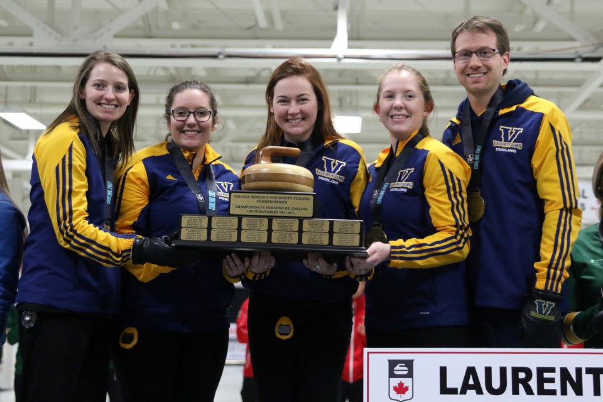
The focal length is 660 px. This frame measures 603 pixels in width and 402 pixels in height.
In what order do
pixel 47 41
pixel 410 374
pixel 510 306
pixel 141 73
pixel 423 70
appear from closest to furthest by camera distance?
1. pixel 410 374
2. pixel 510 306
3. pixel 47 41
4. pixel 423 70
5. pixel 141 73

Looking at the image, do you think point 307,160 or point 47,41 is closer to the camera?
point 307,160

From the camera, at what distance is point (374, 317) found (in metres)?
2.63

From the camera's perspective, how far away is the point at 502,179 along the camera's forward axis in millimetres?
2586

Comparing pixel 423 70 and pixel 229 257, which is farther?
pixel 423 70

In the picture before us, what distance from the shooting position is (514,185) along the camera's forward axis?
2566mm

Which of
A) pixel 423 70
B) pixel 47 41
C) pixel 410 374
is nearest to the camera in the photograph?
pixel 410 374

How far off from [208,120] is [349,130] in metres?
7.44

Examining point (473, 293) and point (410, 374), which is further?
point (473, 293)

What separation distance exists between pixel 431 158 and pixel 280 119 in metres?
0.63

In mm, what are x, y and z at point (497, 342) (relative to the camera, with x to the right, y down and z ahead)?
(735, 532, 2475)

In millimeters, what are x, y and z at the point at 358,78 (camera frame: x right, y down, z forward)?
(983, -2089, 11266)

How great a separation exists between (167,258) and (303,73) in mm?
957

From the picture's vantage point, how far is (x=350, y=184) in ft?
8.80

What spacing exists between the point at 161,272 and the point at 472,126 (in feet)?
4.63

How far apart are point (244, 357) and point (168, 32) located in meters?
5.02

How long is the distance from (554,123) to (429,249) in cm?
71

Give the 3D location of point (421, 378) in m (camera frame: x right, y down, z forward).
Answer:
(0.37, 0.54, 2.01)

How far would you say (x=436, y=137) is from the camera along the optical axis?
1409cm

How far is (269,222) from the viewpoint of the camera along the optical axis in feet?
7.40

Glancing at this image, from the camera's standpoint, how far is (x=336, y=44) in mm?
7195

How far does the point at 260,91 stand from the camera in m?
12.7

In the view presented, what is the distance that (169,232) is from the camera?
2.65 m
